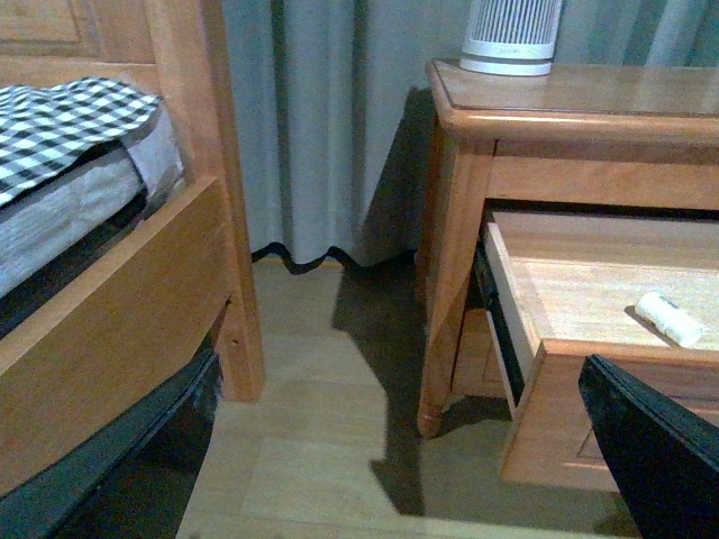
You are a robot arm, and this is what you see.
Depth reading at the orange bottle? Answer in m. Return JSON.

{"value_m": null}

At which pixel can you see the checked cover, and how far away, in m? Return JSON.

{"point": [63, 125], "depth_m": 0.369}

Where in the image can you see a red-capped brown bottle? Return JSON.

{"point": null}

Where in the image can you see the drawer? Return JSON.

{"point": [562, 381]}

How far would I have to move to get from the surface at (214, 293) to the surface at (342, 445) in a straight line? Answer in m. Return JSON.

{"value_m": 0.304}

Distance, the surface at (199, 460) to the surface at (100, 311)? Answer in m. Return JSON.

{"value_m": 0.288}

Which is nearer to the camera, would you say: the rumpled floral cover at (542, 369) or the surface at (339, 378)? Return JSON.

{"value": null}

